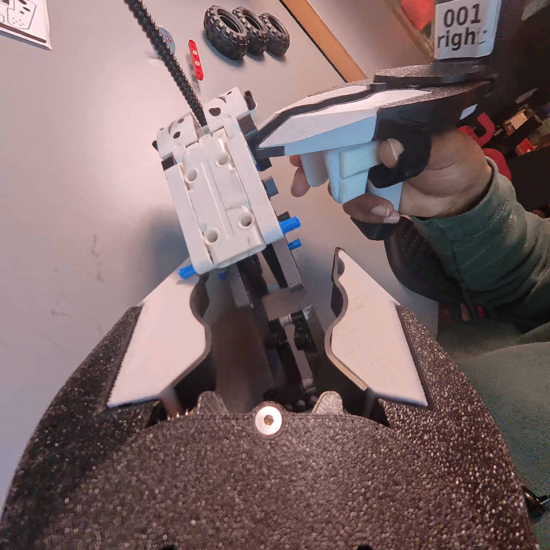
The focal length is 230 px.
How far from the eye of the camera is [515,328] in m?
0.292

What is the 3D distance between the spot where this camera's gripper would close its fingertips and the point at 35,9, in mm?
267

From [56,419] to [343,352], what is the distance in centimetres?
7.7

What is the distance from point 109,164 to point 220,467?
0.203 m

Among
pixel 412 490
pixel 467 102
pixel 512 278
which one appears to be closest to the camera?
pixel 412 490

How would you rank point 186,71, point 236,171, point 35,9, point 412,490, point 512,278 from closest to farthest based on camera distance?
point 412,490 → point 236,171 → point 35,9 → point 186,71 → point 512,278

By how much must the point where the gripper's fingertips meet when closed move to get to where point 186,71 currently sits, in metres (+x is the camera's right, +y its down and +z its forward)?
(-0.095, -0.204, 0.095)

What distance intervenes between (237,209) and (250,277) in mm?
44

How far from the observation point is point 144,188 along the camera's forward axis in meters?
0.175

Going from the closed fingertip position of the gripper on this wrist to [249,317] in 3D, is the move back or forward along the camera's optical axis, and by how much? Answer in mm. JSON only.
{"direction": "forward", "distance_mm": 31}

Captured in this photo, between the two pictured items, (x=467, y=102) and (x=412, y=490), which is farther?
(x=467, y=102)

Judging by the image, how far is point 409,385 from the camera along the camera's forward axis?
0.209 ft

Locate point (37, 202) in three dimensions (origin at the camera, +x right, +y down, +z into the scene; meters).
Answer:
(-0.141, -0.043, 0.137)

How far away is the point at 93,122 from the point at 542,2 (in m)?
0.312

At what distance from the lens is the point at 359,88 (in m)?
0.159

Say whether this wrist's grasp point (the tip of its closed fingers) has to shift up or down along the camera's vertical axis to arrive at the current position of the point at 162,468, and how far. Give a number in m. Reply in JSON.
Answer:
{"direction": "down", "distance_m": 0.052}

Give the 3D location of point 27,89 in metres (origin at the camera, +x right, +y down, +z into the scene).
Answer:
(-0.167, -0.126, 0.156)

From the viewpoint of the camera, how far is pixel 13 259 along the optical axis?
123 millimetres

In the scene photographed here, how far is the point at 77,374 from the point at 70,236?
0.112 meters

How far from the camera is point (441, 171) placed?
174 millimetres

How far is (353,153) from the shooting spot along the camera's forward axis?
0.461ft

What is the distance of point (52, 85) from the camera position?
166 millimetres

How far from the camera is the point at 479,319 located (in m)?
0.329

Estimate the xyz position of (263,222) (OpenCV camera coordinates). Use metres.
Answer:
(-0.005, -0.023, 0.099)

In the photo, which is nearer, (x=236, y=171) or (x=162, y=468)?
(x=162, y=468)

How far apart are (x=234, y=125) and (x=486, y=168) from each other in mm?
209

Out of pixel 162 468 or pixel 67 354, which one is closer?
pixel 162 468
